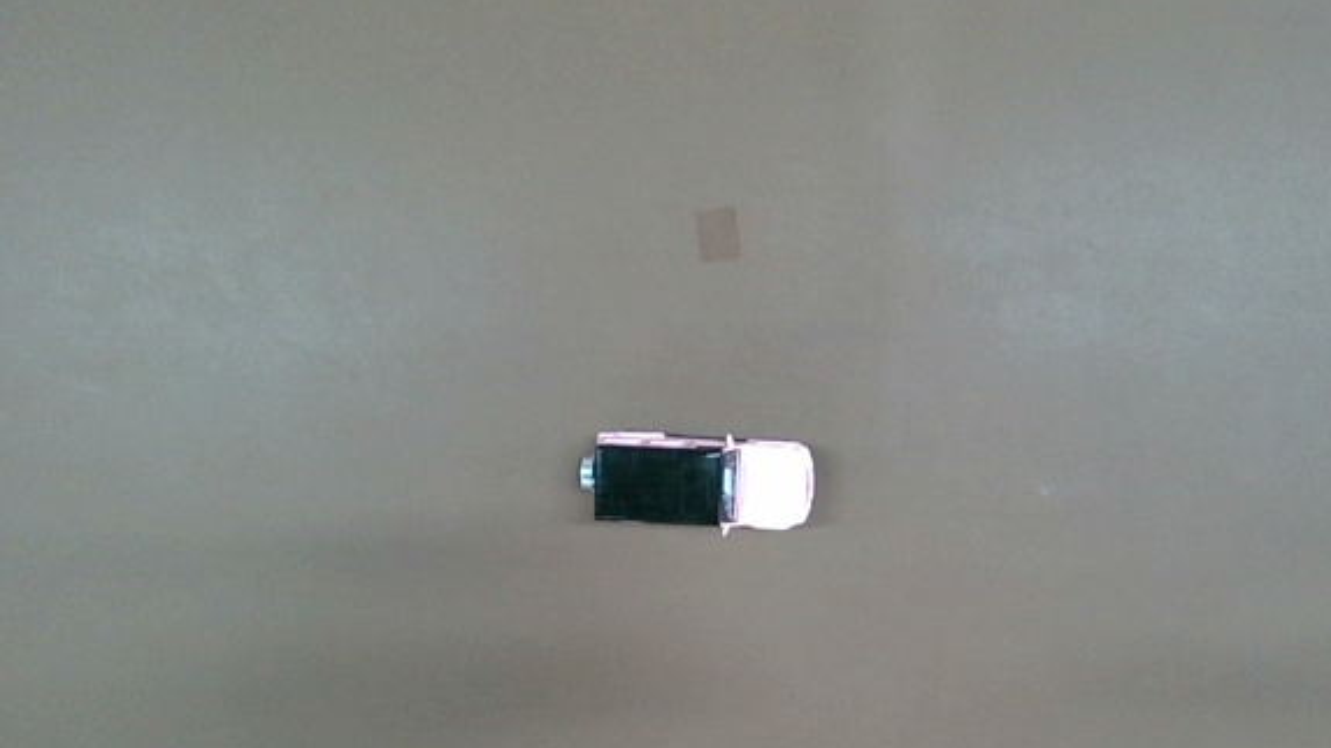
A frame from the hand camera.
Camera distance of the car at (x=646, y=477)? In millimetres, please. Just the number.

503

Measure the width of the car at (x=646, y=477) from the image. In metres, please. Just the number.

0.049

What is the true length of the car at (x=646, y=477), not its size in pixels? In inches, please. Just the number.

5.3

